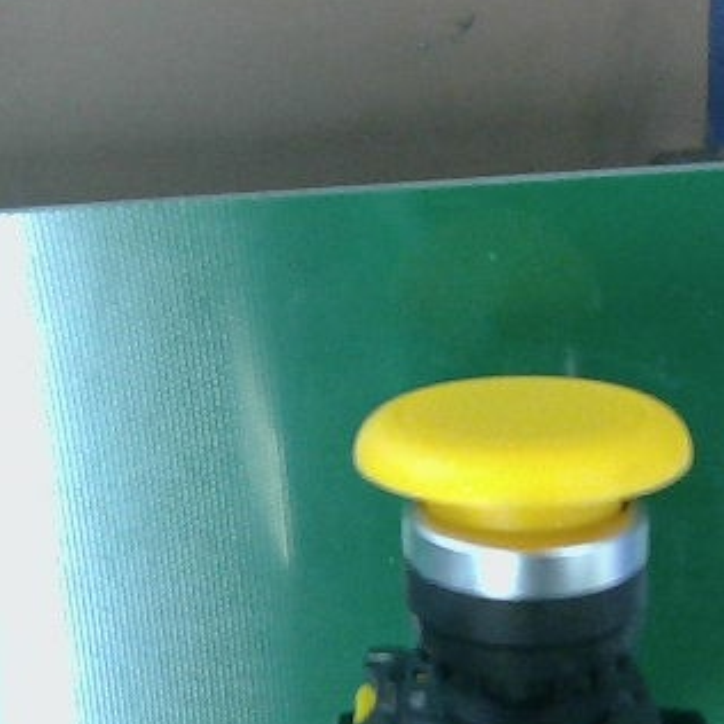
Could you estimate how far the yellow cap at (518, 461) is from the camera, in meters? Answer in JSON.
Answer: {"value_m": 0.130}
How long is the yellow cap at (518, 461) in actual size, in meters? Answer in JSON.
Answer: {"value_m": 0.043}
